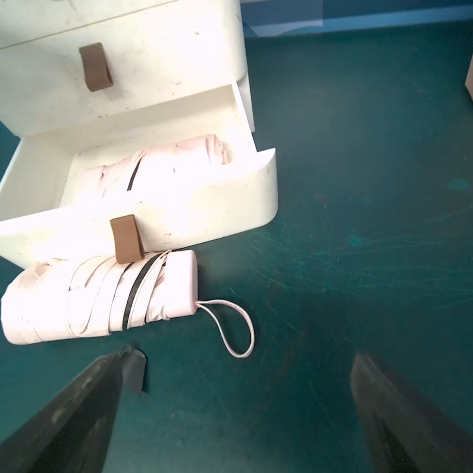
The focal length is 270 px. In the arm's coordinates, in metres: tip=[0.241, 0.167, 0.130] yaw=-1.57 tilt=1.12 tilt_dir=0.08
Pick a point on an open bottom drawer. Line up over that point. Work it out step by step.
Open bottom drawer: at (202, 197)
Where the gripper would land: (260, 411)
Gap right in the picture ≈ -0.036 m
Gap up in the picture ≈ 0.141 m
Picture right, in the arm's axes = (cos(yaw), sin(yaw)) = (cos(-1.57), sin(-1.57)) = (0.001, -1.000)
Picture up, in the arm's axes = (-sin(yaw), cos(yaw)) = (1.000, 0.001)
Move = gap right × picture right + gap up × picture up = -0.036 × (0.001, -1.000) + 0.141 × (1.000, 0.001) = (0.141, 0.036) m
Target = tip + move = (0.241, 0.167) + (0.141, 0.036) = (0.382, 0.203) m
Distance to move = √(0.141² + 0.036²) = 0.146 m
Already lined up (within 0.02 m)? 0.146 ≥ 0.02, so no
